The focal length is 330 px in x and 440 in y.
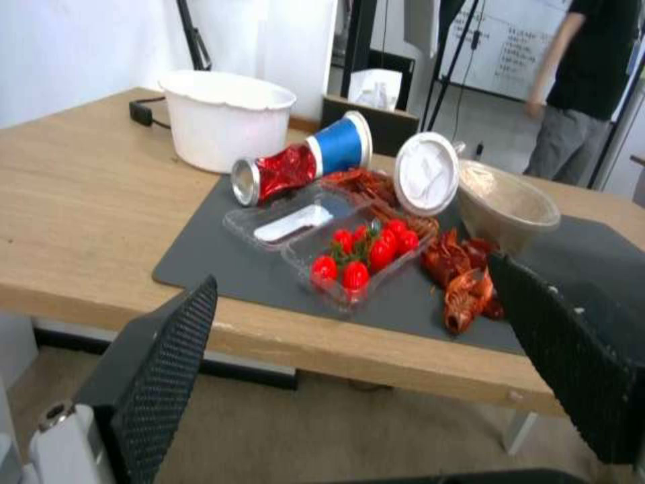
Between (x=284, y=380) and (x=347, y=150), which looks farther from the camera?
(x=284, y=380)

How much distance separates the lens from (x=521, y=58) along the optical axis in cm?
235.6

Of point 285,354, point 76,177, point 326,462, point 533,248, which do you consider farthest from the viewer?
point 326,462

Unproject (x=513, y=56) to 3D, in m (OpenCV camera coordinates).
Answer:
(1.370, -1.067, 2.357)

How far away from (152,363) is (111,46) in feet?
3.06

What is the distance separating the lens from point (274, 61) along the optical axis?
2.486 ft

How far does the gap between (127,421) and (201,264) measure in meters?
0.27

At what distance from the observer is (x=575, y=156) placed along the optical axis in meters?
1.90

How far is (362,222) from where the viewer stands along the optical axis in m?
0.44

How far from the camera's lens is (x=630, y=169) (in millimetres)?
2595

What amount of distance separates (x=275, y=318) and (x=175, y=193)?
23.4 centimetres

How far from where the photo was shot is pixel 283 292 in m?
0.32

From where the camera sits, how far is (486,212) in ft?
1.38

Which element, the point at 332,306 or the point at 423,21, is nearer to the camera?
the point at 332,306

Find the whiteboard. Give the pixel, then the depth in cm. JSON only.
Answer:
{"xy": [500, 51], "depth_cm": 234.3}

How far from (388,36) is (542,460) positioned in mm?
2224

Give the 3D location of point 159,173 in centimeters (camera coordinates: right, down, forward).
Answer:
(-24.1, -8.4, 46.8)

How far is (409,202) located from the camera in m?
0.43
